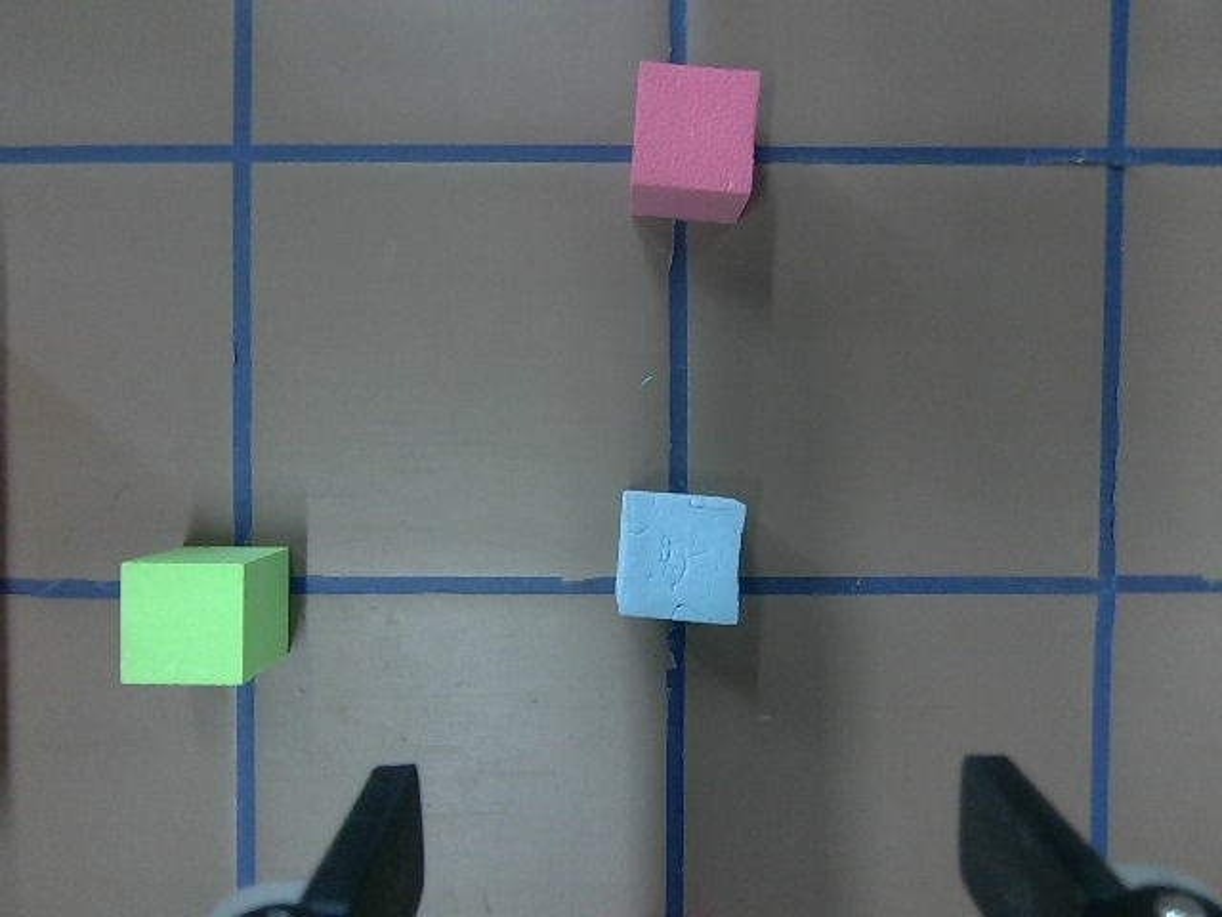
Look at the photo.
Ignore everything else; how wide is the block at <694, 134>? 5.7 centimetres.
